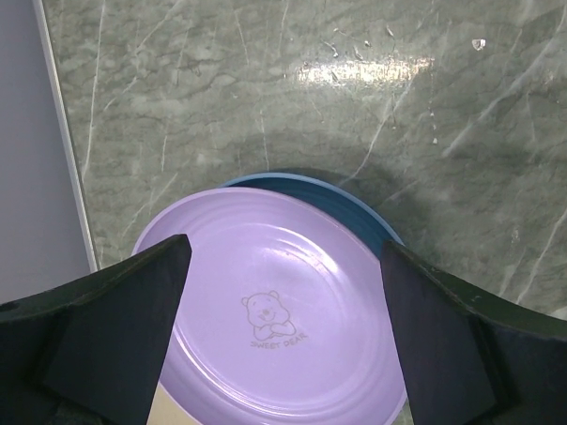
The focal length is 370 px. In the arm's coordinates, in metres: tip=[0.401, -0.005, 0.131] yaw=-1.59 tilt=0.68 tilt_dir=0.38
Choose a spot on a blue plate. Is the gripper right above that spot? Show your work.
Blue plate: pixel (368, 225)
Going straight down, the gripper lands at: (320, 209)
Offset right in the picture ≈ 0.023 m
Offset up in the picture ≈ -0.018 m
Picture right, in the arm's axes = (cos(yaw), sin(yaw)) = (cos(-1.59), sin(-1.59)) = (-0.019, -1.000)
Picture up, in the arm's axes = (-sin(yaw), cos(yaw)) = (1.000, -0.019)
Move = offset right × picture right + offset up × picture up = 0.023 × (-0.019, -1.000) + (-0.018) × (1.000, -0.019) = (-0.018, -0.023) m
Goal = tip + move = (0.401, -0.005) + (-0.018, -0.023) = (0.383, -0.028) m
Distance to move = √((-0.018)² + (-0.023)²) = 0.029 m
Lined up (within 0.02 m)? 0.029 ≥ 0.02, so no
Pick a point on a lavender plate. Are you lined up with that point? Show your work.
Lavender plate: pixel (283, 340)
Going straight down, the gripper lands at: (320, 209)
Offset right in the picture ≈ -0.031 m
Offset up in the picture ≈ -0.107 m
Picture right, in the arm's axes = (cos(yaw), sin(yaw)) = (cos(-1.59), sin(-1.59)) = (-0.019, -1.000)
Picture up, in the arm's axes = (-sin(yaw), cos(yaw)) = (1.000, -0.019)
Move = offset right × picture right + offset up × picture up = -0.031 × (-0.019, -1.000) + (-0.107) × (1.000, -0.019) = (-0.106, 0.033) m
Goal = tip + move = (0.401, -0.005) + (-0.106, 0.033) = (0.295, 0.028) m
Distance to move = √((-0.106)² + 0.033²) = 0.111 m
Lined up (within 0.02 m)? 0.111 ≥ 0.02, so no
